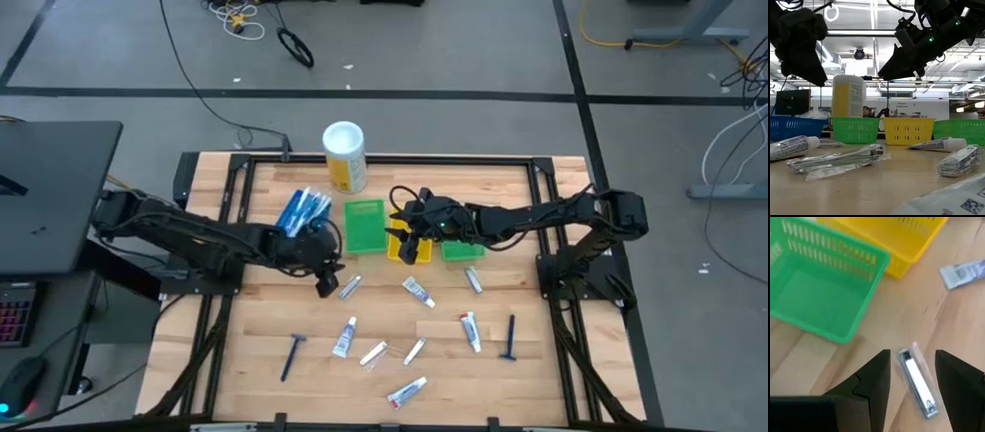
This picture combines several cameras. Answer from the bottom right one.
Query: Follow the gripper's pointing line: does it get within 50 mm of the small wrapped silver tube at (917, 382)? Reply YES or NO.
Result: NO.
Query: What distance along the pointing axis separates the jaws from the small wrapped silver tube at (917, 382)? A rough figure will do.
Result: Approximately 8 cm.
